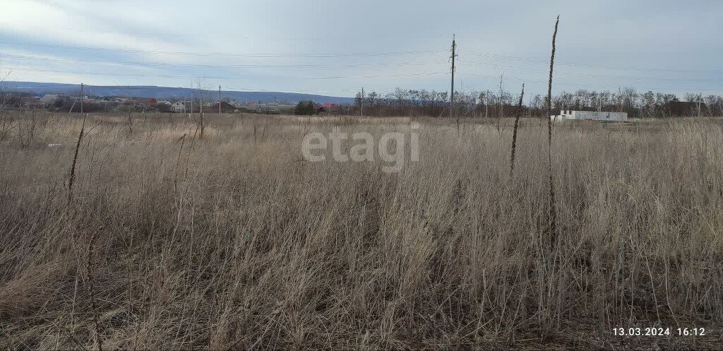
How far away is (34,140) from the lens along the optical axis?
983cm

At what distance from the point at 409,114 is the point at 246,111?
26229mm

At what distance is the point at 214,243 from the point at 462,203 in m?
2.16

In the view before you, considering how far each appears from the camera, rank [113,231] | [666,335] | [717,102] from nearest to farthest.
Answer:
[666,335], [113,231], [717,102]

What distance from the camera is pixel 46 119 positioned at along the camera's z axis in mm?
12789

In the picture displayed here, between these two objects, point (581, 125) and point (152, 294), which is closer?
point (152, 294)

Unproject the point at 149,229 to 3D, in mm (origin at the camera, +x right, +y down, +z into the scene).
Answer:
(-1861, 477, 3434)

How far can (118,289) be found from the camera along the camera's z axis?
8.29ft

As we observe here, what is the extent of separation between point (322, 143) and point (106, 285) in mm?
6505

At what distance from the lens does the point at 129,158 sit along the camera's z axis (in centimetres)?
622

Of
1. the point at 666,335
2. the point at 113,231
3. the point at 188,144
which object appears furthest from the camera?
the point at 188,144

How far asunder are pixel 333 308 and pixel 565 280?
1.39 m

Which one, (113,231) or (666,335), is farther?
(113,231)

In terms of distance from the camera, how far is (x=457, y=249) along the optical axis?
2988 mm

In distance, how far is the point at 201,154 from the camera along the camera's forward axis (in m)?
8.38

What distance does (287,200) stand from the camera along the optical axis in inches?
147

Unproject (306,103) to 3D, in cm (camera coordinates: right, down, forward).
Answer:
(-605, -786, 4272)

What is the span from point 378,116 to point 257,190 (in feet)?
83.4

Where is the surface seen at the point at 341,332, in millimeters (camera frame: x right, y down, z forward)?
(-105, 820, 2047)

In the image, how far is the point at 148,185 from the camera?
416cm

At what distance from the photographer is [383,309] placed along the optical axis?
2.25 meters

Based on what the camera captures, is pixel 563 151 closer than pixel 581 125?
Yes

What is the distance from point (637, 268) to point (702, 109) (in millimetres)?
6175
